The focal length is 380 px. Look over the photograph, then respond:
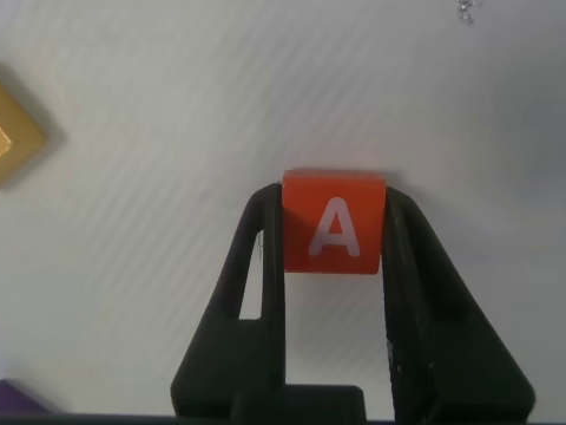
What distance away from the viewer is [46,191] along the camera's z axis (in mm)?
134

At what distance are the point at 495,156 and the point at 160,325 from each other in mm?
133

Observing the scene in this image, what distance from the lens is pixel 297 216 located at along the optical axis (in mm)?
113

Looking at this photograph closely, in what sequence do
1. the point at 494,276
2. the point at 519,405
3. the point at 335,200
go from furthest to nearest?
the point at 494,276 > the point at 335,200 > the point at 519,405

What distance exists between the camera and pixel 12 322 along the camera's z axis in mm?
148

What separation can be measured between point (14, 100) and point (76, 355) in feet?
0.310

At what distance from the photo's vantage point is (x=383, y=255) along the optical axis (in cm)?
11.0

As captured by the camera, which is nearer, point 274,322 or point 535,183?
point 274,322

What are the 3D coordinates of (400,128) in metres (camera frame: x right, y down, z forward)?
(0.038, -0.027, 0.123)

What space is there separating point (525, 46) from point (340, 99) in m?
0.060

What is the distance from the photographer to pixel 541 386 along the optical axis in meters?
0.144

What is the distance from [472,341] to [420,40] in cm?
9.0

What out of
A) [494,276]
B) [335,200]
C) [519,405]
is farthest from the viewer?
[494,276]

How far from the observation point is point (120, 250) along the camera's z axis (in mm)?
138

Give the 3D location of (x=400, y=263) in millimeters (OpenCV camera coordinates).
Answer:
(28, 12, 91)

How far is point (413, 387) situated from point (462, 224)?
73 mm

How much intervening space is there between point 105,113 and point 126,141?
0.42 inches

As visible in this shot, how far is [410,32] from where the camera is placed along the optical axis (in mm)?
116

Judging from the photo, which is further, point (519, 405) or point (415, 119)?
point (415, 119)

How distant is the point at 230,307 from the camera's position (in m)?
0.084

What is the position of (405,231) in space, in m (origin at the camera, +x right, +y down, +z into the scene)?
(0.032, 0.005, 0.098)

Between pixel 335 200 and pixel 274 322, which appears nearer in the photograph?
pixel 274 322

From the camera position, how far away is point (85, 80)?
0.408 ft
